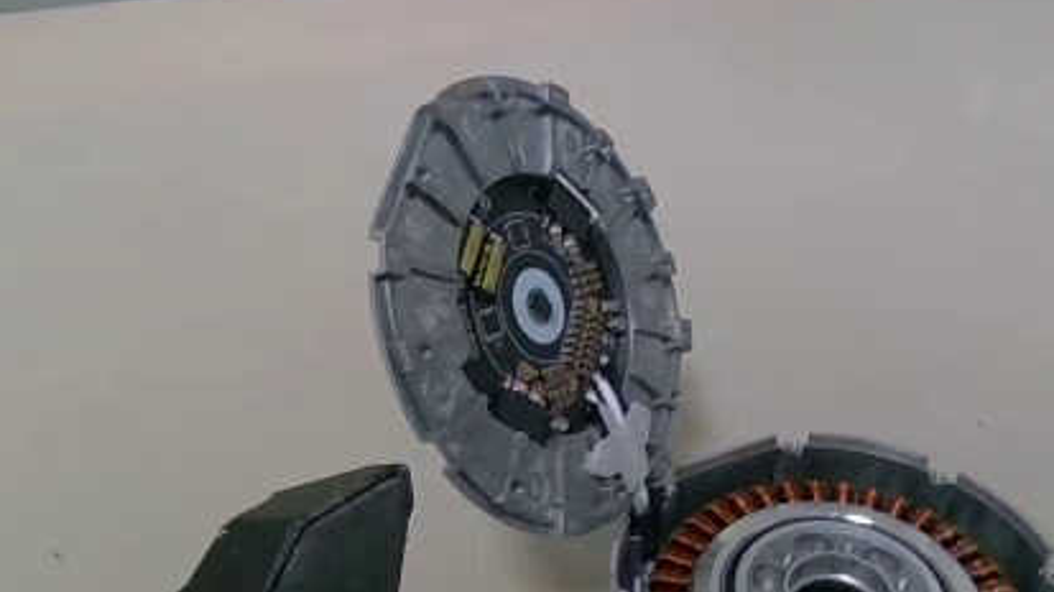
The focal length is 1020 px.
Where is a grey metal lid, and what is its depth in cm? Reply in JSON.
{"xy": [532, 330], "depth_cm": 19.4}
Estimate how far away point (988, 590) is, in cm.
19.8
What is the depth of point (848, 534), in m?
0.21
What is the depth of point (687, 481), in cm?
21.6
